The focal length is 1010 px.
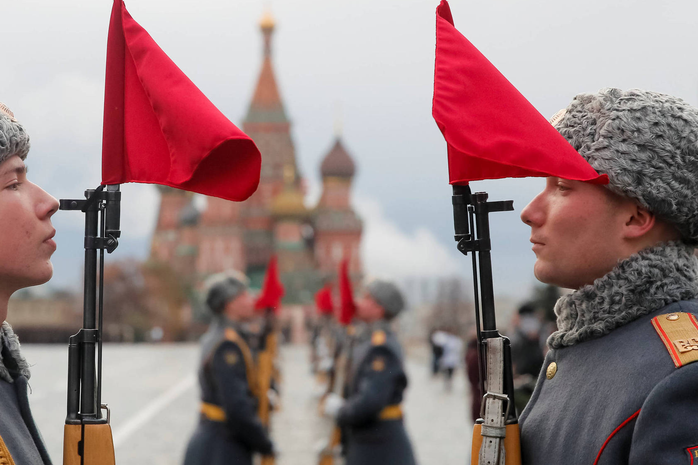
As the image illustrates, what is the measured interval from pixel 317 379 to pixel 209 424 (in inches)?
753

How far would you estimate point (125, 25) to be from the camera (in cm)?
230

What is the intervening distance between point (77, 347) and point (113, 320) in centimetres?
6875

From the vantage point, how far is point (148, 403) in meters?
18.2

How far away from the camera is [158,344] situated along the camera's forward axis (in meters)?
61.3

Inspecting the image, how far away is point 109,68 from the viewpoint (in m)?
2.33

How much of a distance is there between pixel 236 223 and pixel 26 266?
7137 centimetres

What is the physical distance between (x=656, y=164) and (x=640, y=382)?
45cm

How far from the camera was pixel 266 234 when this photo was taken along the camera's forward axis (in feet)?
248

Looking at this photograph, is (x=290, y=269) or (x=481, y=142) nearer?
(x=481, y=142)

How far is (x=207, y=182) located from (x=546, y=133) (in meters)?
0.74

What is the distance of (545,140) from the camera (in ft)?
6.85

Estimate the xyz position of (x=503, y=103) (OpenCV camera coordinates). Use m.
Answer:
(0.33, -0.27, 2.16)

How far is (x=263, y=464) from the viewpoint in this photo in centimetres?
673

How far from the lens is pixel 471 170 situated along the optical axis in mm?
2234

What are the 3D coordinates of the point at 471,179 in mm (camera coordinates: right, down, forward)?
(268, -116, 2235)

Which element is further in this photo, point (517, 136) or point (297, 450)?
point (297, 450)

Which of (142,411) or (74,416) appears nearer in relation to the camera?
(74,416)

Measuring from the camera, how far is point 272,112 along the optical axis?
75.4 meters

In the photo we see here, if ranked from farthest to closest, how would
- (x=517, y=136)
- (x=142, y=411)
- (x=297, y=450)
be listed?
(x=142, y=411), (x=297, y=450), (x=517, y=136)

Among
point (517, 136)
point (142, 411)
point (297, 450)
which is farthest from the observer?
point (142, 411)

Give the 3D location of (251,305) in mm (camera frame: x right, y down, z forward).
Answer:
(-619, 465, 6383)

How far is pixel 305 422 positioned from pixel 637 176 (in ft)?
46.8
